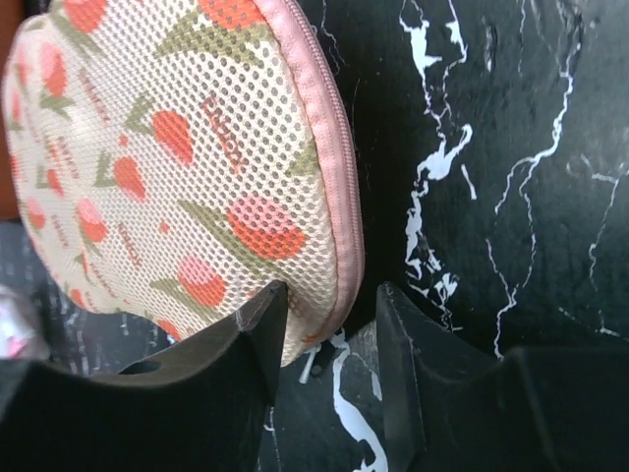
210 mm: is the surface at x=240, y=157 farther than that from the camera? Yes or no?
No.

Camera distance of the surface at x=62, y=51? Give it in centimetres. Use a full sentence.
Seen from the camera, the surface at x=62, y=51 lies at a depth of 18.3 cm.

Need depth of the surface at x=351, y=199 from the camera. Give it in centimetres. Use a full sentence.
The z-distance from the camera to the surface at x=351, y=199 is 12.6 cm.

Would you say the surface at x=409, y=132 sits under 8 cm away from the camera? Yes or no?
No.

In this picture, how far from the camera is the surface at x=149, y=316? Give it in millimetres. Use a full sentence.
From the viewpoint of this photo, the surface at x=149, y=316 is 216 mm away.

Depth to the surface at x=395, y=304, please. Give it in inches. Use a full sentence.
The surface at x=395, y=304 lies at roughly 4.5 in from the camera.

